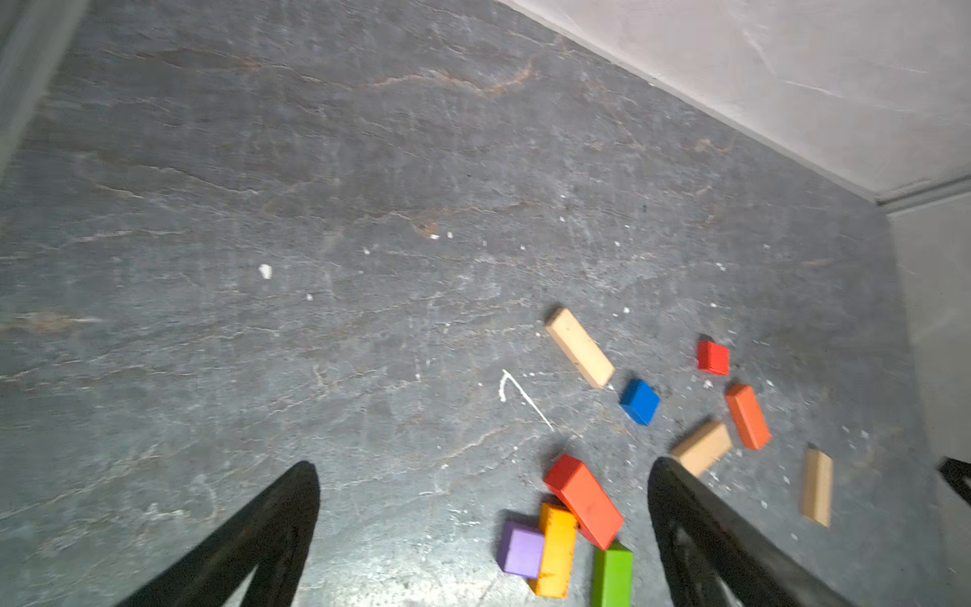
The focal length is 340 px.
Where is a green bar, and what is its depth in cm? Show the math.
Location: (615, 559)
Opposite edges: (594, 573), (632, 575)
Span in pixels = √((632 - 594)² + (575 - 573)²) = 38 px
Actual span ≈ 3.4 cm
Depth = focal length · actual span / span in pixels = 340 · 3.4 / 38 = 30.4 cm
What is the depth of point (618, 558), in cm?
29.4
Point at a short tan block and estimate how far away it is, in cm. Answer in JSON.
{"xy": [817, 485], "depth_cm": 40.7}
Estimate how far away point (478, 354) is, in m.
0.295
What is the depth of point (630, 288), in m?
0.371
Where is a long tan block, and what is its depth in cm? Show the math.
Location: (564, 327)
Opposite edges: (554, 315), (607, 382)
Span in pixels = √((607 - 554)² + (382 - 315)²) = 85 px
Actual span ≈ 7.9 cm
Depth = focal length · actual span / span in pixels = 340 · 7.9 / 85 = 31.6 cm
